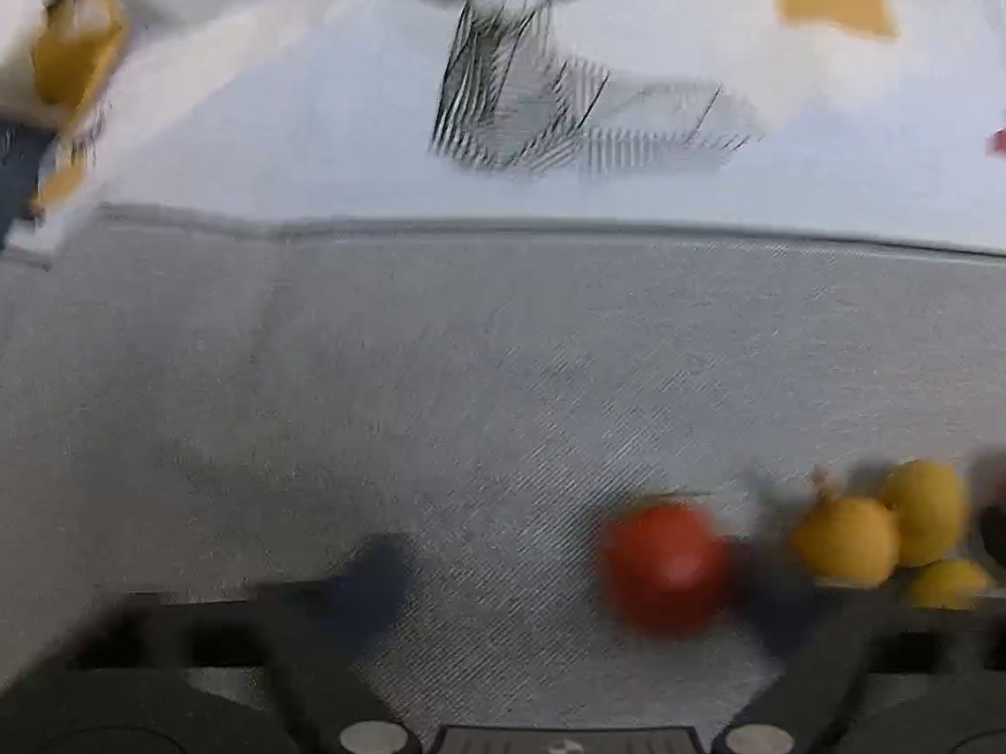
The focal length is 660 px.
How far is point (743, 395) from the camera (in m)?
0.182
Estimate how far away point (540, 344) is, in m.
0.190
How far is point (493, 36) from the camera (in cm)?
24.4
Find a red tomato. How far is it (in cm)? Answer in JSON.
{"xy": [664, 568], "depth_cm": 14.3}
